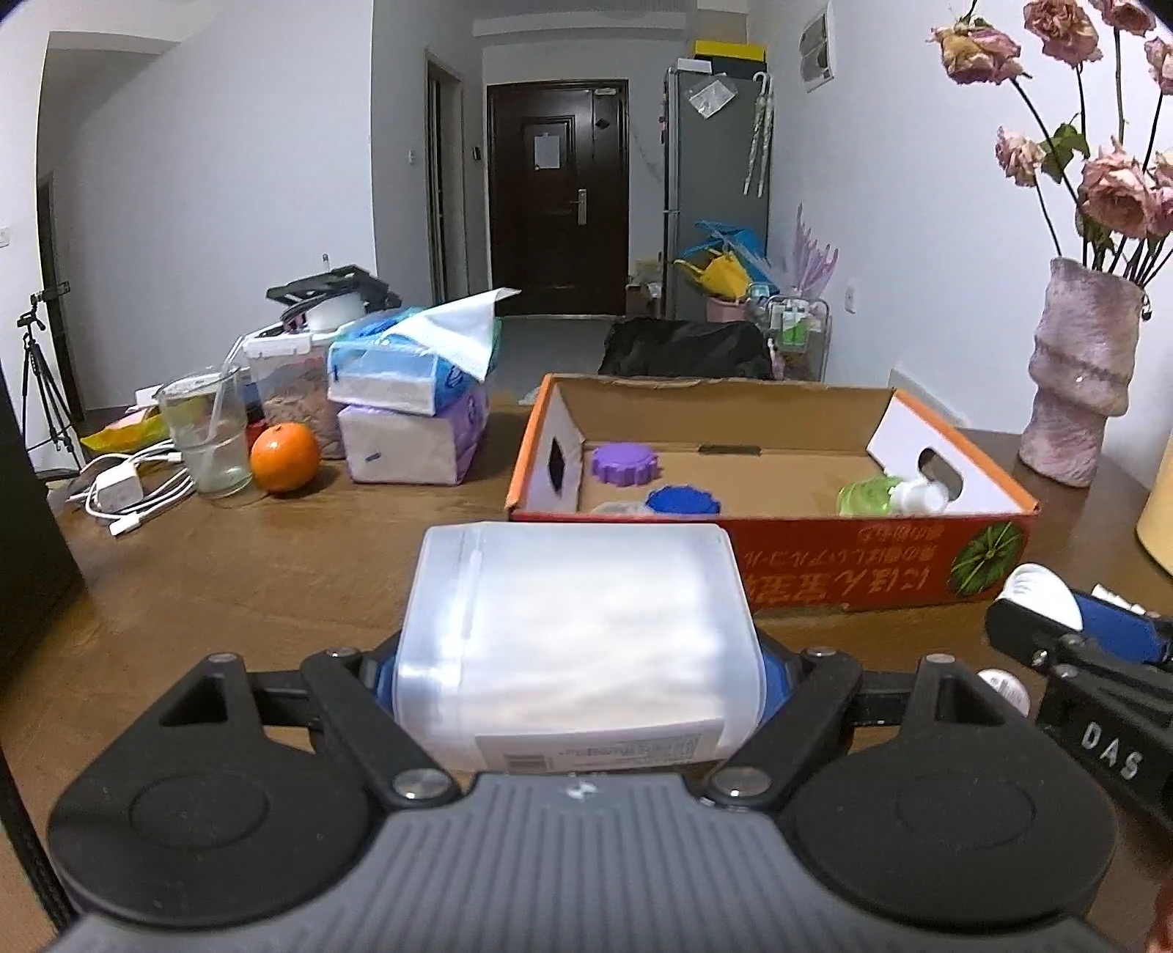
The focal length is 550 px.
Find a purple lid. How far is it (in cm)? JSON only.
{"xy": [625, 464], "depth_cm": 42.7}
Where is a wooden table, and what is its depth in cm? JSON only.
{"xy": [257, 572], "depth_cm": 32.8}
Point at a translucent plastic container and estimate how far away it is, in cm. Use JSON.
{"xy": [576, 646], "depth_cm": 11.2}
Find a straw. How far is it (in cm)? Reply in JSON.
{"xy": [220, 398], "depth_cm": 39.4}
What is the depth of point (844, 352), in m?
1.71
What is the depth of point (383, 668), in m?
0.11
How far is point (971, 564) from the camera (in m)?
0.27
